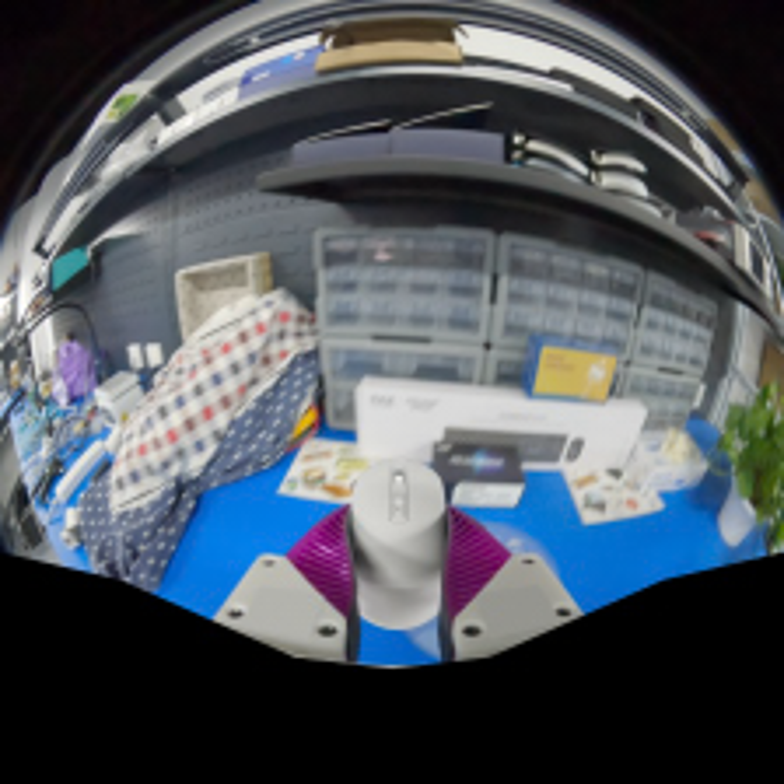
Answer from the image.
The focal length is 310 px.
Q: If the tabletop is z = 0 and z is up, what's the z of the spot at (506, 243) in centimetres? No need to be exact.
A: 37
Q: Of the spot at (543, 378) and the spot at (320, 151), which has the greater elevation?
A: spot at (320, 151)
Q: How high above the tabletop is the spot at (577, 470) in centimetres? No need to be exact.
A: 0
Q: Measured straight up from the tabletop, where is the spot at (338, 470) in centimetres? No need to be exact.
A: 0
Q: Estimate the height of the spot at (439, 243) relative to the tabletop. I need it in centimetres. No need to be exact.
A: 36
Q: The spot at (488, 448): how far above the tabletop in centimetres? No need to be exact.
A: 6
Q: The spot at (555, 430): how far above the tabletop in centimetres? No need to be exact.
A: 9
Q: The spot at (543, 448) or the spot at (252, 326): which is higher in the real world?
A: spot at (252, 326)
